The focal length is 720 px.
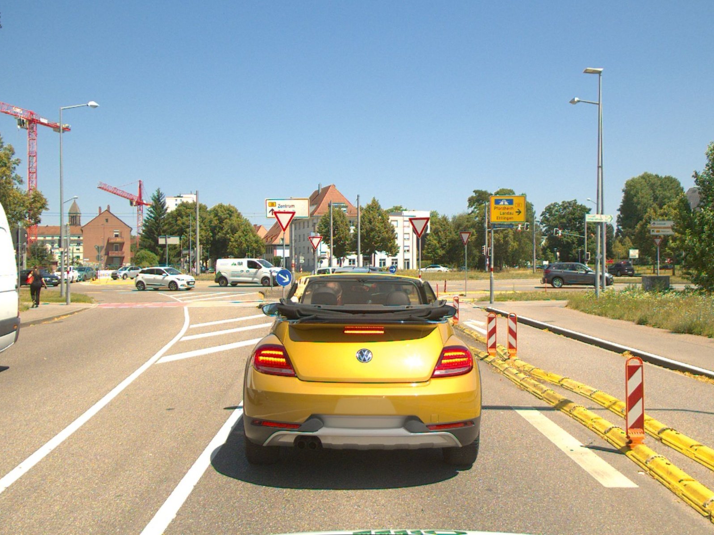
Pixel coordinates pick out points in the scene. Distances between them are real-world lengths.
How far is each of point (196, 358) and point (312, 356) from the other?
7.89 metres

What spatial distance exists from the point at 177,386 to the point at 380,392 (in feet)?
17.2

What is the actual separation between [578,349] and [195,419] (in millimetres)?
8690

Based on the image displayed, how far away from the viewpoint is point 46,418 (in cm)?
761

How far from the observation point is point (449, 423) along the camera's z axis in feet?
16.0

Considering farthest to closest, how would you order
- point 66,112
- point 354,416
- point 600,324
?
point 66,112 → point 600,324 → point 354,416

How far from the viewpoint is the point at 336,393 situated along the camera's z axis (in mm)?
4789

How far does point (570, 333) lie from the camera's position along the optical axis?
16571 millimetres

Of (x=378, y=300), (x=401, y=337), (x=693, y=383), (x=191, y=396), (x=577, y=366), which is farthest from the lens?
(x=577, y=366)

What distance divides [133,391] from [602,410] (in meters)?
5.64

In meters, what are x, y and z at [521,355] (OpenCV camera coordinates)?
(2.92, 1.49, 12.77)

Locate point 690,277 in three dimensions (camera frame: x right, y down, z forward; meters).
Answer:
(13.36, 0.38, 28.62)

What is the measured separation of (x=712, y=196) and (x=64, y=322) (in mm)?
24386

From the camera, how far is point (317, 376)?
492 cm

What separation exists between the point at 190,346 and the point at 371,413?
10.3m

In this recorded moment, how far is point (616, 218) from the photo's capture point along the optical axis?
2548 cm

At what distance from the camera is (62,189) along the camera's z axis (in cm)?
3828

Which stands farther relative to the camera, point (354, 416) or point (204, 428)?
point (204, 428)

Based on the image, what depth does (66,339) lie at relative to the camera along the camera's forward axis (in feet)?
54.4

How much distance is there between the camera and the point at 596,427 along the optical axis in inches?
268

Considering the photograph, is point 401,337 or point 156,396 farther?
point 156,396

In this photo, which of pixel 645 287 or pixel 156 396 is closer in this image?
pixel 156 396

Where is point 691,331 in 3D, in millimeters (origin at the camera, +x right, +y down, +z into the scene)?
(7258, 1318, 15516)
